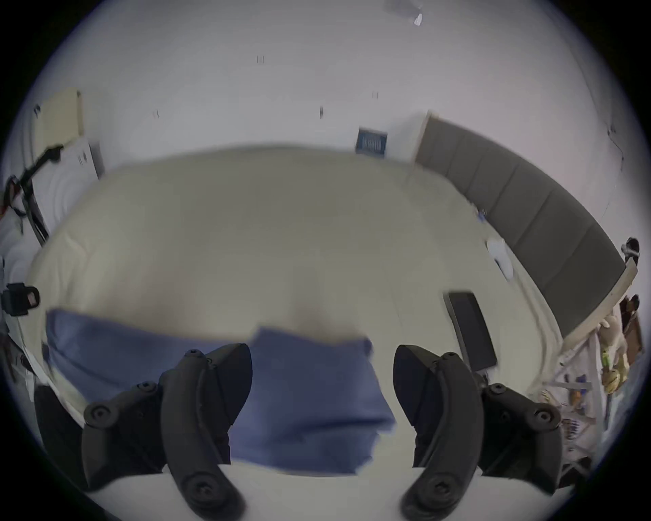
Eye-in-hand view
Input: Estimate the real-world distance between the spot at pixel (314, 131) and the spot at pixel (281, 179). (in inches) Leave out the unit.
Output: 23.2
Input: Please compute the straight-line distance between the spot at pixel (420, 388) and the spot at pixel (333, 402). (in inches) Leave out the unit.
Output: 6.4
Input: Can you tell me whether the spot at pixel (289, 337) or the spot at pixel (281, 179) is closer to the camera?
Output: spot at pixel (289, 337)
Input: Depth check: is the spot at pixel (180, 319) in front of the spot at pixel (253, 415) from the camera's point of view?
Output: No
